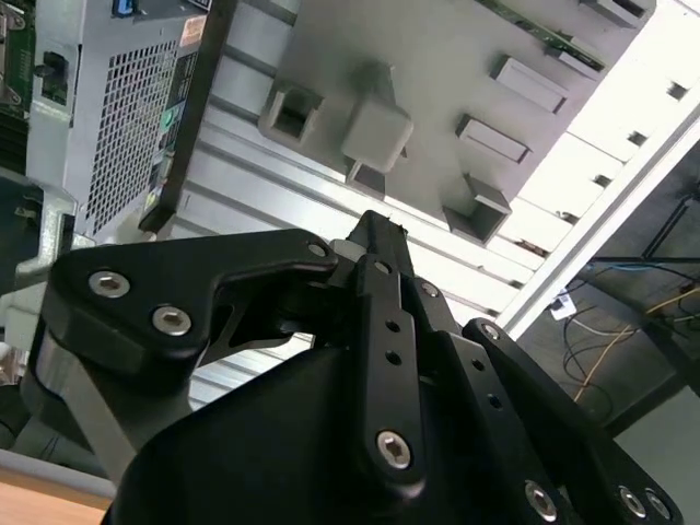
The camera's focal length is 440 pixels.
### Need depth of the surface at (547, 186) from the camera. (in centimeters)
36.6

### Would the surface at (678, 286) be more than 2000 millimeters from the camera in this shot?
no

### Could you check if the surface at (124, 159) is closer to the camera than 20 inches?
yes

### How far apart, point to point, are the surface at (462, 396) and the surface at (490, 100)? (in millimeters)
289

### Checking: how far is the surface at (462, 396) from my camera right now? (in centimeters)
8.8

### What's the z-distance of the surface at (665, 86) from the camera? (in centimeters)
32.2

